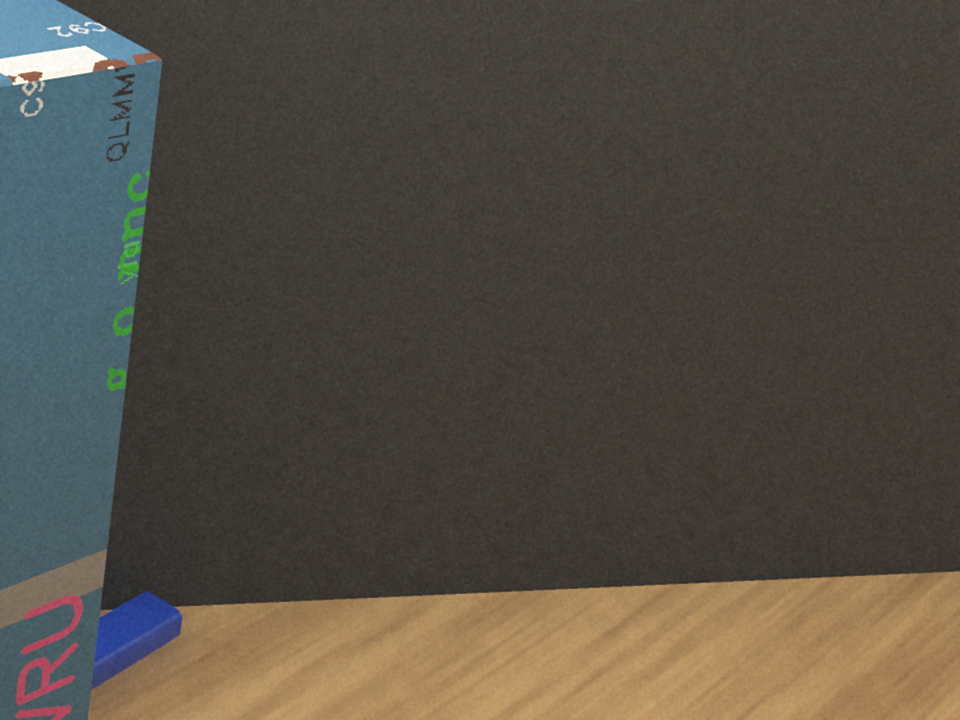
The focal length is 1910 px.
Question: depth from camera for pixel (942, 563)
Round it. Use a full sentence.
Answer: The camera is separated from pixel (942, 563) by 22 inches.

Question: Any idea how far pixel (256, 234) is from pixel (830, 386)? Round it. Tell me briefly.
Answer: Straight-line distance, pixel (256, 234) to pixel (830, 386): 7 inches.

Question: More than 10 inches between the camera and pixel (256, 234)? Answer yes or no.
Answer: Yes

